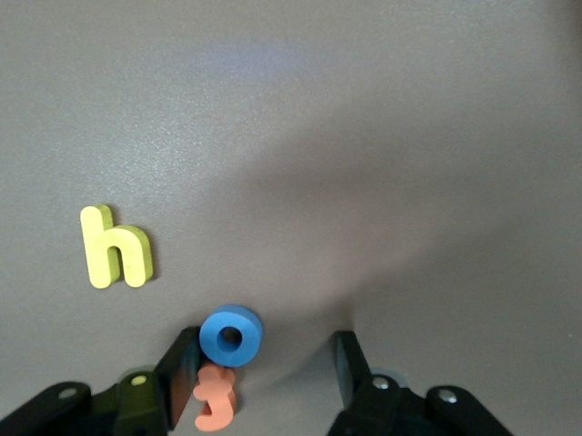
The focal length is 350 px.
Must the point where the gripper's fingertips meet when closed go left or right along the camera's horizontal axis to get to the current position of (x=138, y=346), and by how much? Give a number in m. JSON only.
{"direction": "left", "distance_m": 0.057}

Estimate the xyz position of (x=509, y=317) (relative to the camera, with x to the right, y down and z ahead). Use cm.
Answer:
(9.1, 4.1, 14.6)

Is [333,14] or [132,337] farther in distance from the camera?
[132,337]

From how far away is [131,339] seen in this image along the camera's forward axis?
0.153 m

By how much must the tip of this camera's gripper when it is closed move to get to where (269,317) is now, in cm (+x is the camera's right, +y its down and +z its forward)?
(0.1, -1.8, -1.4)

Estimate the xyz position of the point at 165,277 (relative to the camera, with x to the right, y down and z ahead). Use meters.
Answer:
(-0.054, 0.025, 0.148)

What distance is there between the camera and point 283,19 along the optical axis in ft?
0.429

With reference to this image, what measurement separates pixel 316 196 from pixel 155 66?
80 millimetres

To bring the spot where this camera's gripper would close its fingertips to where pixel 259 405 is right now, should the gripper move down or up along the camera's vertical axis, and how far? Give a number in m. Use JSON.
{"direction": "down", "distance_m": 0.024}

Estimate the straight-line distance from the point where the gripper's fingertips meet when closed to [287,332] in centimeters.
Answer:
2.0

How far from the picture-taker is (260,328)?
0.479 ft

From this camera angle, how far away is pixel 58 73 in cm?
13.6

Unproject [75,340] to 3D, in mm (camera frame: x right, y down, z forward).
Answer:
(-96, 53, 154)

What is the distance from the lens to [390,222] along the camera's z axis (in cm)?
14.1

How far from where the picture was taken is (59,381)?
0.516 ft

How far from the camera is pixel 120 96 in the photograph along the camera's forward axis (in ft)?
0.449

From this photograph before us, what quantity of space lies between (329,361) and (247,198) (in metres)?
0.078

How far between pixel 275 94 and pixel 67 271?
0.376 feet

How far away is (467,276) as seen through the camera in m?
0.144

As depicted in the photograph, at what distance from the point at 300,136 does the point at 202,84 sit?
0.141 feet

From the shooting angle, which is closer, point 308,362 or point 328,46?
point 328,46

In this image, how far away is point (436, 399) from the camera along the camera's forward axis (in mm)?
103

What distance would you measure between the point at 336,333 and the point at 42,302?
0.128 m
